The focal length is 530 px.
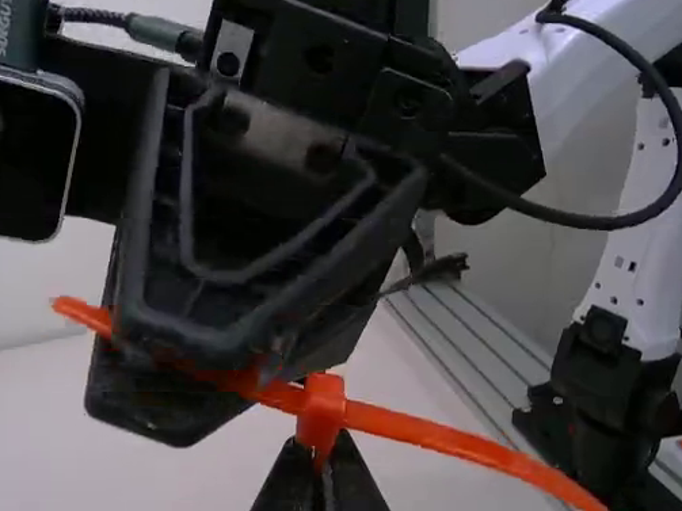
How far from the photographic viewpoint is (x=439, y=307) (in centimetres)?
81.2

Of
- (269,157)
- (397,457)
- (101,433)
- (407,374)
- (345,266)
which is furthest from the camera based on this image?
(407,374)

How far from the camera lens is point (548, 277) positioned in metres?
1.138

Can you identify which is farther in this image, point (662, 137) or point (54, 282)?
point (54, 282)

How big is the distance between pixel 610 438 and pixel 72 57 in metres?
0.477

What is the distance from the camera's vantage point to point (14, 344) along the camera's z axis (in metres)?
0.847

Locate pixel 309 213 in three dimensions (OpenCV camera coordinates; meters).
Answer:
(-0.007, -0.010, 0.124)

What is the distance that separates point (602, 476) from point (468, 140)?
382 millimetres

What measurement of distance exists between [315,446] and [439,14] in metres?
0.871

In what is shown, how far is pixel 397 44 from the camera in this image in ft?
0.432

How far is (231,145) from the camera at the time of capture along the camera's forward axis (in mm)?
120

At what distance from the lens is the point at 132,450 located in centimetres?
61.1

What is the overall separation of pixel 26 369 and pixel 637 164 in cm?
83.5

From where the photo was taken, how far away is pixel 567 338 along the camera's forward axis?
1.491 ft

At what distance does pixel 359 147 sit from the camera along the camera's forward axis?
12.2cm

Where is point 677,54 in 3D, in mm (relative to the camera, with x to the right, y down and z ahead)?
(227, -136, 369)

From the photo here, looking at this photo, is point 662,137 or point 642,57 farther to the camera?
point 662,137
